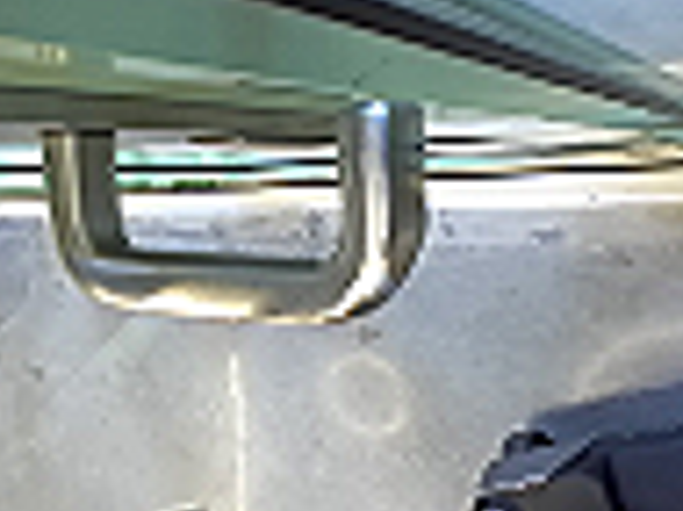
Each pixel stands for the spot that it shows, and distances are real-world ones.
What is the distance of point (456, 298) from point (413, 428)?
304mm

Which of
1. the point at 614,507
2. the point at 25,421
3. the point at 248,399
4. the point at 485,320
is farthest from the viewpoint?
the point at 25,421

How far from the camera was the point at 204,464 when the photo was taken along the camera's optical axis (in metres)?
1.812

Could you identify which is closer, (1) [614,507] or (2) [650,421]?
(1) [614,507]

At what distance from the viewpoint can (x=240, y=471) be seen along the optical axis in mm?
1726

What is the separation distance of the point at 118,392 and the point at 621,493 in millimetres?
1555

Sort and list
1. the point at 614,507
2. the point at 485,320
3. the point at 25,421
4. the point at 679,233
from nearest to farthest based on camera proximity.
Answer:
1. the point at 614,507
2. the point at 679,233
3. the point at 485,320
4. the point at 25,421

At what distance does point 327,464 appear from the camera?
1547mm

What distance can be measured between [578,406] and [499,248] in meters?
0.315

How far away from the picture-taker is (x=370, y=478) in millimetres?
1475

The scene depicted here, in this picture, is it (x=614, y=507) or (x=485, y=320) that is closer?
(x=614, y=507)

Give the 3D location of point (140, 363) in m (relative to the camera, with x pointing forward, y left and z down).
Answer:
(1.949, 0.606, 0.325)

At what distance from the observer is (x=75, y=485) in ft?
7.315

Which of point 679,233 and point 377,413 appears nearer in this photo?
point 679,233

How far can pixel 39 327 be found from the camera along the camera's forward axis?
2277 mm

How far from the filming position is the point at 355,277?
17.0cm

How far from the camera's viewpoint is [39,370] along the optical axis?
2303 millimetres

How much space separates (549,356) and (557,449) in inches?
9.25

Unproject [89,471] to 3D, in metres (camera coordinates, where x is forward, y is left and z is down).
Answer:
(2.165, 0.840, 0.722)

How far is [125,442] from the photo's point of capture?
202.5 centimetres

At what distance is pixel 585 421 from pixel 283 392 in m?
0.722

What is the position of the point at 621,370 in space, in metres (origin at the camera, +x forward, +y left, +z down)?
(1.128, -0.477, 0.196)

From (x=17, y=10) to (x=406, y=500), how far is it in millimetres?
1430
